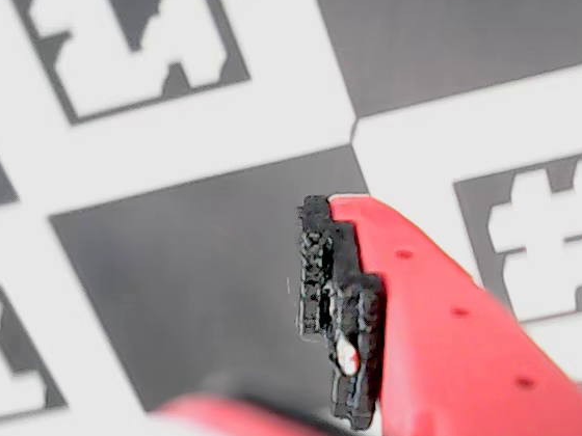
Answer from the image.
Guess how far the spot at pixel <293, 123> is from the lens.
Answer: 23.9 centimeters
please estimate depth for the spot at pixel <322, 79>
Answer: 23.1 centimeters
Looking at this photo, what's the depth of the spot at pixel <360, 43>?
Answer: 22.4 centimeters
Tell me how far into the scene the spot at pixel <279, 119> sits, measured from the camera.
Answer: 23.8 centimeters
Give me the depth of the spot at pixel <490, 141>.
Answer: 23.6 centimeters
